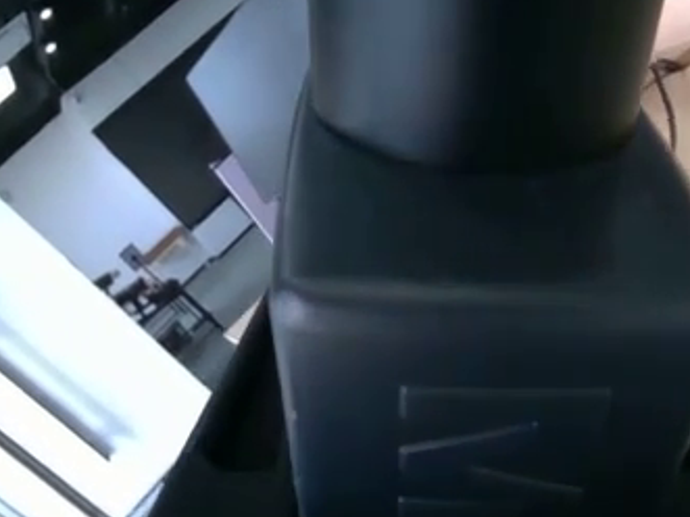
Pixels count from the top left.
What's the 3D distance the spot at pixel (x=313, y=197) to the spot at pixel (x=59, y=311) (meters)?
approximately 3.82 meters
In three-dimensional space, how far apart are the spot at pixel (x=34, y=505) and the spot at pixel (x=136, y=449) (meters)?
approximately 0.54 meters
What's the straight distance from the spot at pixel (x=666, y=71) over to the spot at pixel (x=126, y=386) (meters)?
approximately 3.47 meters
camera to the spot at pixel (x=313, y=197) distance pls
I need it in meters.
approximately 0.06 meters
What's the distance from my viewpoint to the spot at pixel (x=126, y=386) (meters)?
approximately 3.70 meters
How far into the scene is the spot at pixel (x=34, y=505), counting from the camera (meters)?
approximately 3.39 meters
Give the depth of the spot at pixel (x=136, y=449) relative to the camera. I need it in meters.
approximately 3.70 meters
